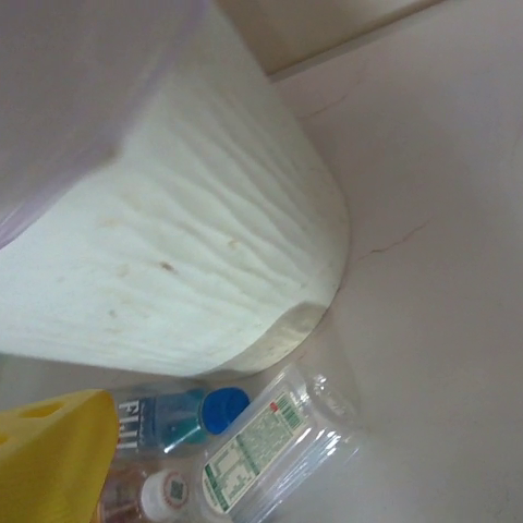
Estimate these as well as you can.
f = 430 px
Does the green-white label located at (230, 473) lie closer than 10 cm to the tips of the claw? No
